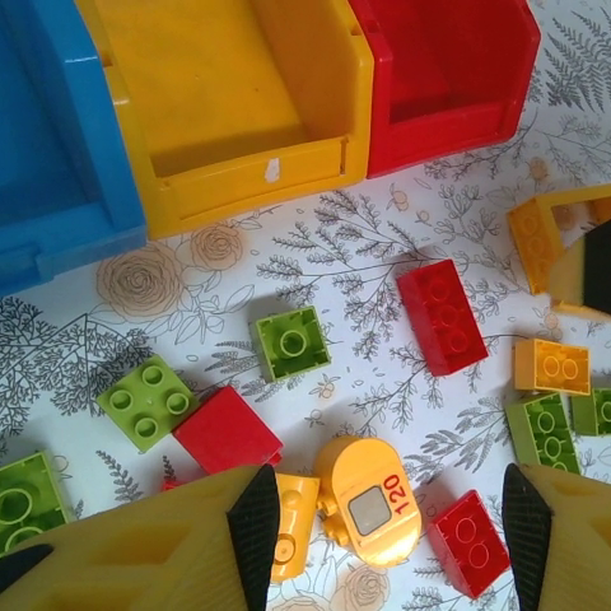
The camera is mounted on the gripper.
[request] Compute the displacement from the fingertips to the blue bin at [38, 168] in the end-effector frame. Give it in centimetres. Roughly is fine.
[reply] Approximately 16 cm to the left, 3 cm up and 17 cm forward.
